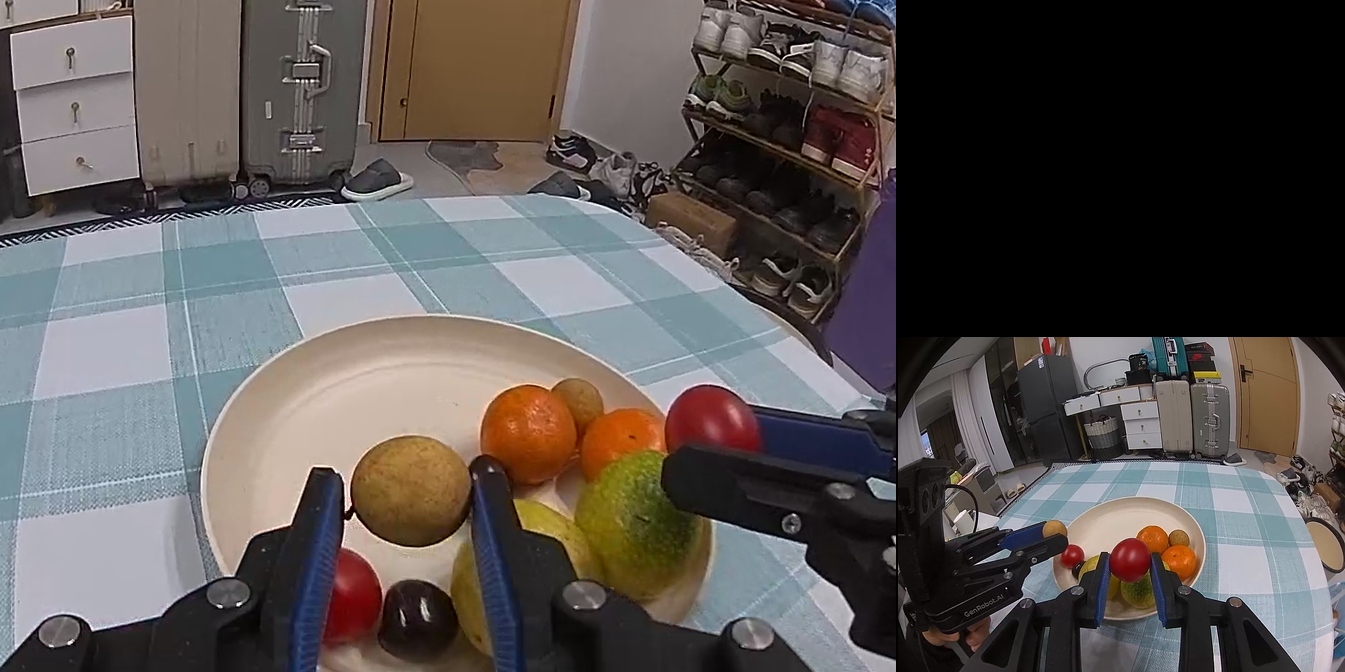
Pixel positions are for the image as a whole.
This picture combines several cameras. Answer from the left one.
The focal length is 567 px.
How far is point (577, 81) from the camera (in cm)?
231.0
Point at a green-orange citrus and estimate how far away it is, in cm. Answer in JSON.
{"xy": [640, 533], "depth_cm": 16.1}
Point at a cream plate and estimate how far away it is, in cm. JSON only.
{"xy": [276, 426], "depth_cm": 23.1}
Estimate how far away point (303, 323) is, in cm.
31.7
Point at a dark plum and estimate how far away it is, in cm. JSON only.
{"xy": [416, 620], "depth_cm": 15.3}
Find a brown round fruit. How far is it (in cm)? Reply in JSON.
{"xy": [411, 491], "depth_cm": 11.3}
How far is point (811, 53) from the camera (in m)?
1.062
